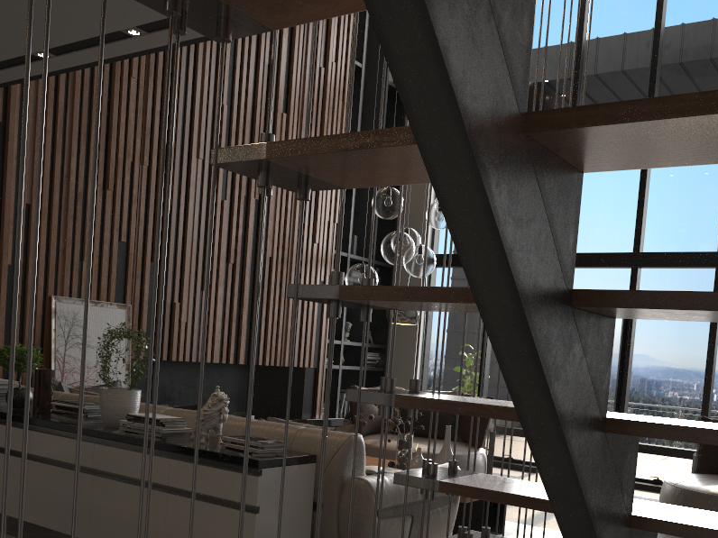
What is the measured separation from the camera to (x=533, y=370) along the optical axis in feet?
4.09

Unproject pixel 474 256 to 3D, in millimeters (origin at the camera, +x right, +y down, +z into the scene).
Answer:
(165, -17, 1146)

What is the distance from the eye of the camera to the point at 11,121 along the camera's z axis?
5.85 m

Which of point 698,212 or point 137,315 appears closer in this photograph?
point 137,315

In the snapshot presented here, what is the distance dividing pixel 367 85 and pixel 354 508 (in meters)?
7.43

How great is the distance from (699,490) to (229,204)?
189 inches

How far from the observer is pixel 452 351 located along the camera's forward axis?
9.83 meters

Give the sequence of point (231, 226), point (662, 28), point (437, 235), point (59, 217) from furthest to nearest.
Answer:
point (437, 235) → point (662, 28) → point (231, 226) → point (59, 217)

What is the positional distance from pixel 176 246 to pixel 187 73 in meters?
1.49

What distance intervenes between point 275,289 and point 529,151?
23.1ft

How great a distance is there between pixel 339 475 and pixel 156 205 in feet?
13.1

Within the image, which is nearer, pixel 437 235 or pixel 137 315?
pixel 137 315

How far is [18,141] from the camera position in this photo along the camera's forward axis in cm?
593

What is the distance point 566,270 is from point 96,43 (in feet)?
11.7

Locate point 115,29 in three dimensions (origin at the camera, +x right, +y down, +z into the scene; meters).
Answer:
(-1.16, -1.12, 4.03)

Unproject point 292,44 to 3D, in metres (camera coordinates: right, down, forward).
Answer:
(-0.66, -2.20, 8.38)

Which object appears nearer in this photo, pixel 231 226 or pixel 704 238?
pixel 231 226

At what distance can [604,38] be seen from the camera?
928cm

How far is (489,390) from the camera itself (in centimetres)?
945

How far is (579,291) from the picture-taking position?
1.32 meters

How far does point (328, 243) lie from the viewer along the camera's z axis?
8.82 meters

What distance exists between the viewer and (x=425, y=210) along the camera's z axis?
10.0 m

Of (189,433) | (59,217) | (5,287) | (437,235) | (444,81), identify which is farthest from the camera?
(437,235)
